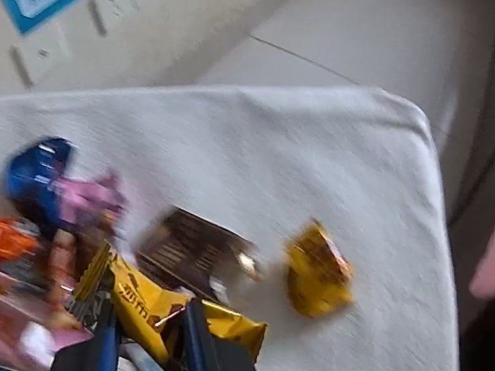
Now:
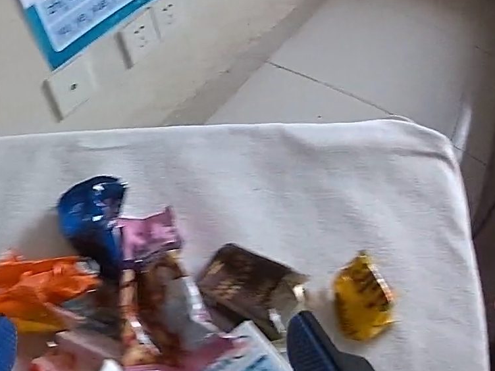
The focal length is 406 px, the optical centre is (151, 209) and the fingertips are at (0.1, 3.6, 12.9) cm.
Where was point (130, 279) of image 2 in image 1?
[67, 242]
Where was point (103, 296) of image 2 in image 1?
[43, 259]
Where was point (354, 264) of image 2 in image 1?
[308, 234]
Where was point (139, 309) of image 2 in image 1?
[75, 274]
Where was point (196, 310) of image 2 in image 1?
[127, 275]
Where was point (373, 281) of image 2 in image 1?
[328, 253]
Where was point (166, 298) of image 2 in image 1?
[99, 261]
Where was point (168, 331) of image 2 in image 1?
[101, 297]
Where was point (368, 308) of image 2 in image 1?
[320, 282]
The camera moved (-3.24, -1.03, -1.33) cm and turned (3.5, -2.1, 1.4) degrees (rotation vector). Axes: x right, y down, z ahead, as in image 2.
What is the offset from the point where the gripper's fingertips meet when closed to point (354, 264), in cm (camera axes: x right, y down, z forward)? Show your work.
Same point in image 1: (308, 234)
Lens distortion: too large to triangulate
Depth ≈ 26.0 cm
Right of the camera ≈ 14.4 cm
Down from the camera ≈ 3.9 cm
From the fingertips = (right, down, depth) − fingertips = (14.4, 3.9, 26.0) − (0.1, 3.6, 12.9) = (14.3, 0.3, 13.1) cm
Between the fingers? no
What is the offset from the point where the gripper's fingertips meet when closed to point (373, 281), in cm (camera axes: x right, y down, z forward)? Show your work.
Same point in image 1: (328, 253)
Lens distortion: too large to triangulate
Depth ≈ 25.0 cm
Right of the camera ≈ 15.5 cm
Down from the camera ≈ 5.0 cm
From the fingertips = (right, down, depth) − fingertips = (15.5, 5.0, 25.0) − (0.1, 3.6, 12.9) = (15.4, 1.4, 12.1) cm
Between the fingers? no
